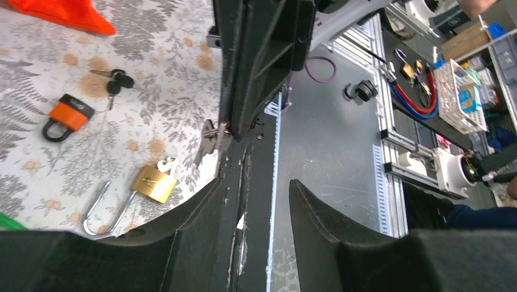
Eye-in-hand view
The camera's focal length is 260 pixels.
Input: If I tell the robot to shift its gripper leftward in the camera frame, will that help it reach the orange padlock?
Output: yes
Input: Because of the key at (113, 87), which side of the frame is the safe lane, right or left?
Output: right
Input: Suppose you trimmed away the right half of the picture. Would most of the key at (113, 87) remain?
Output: yes
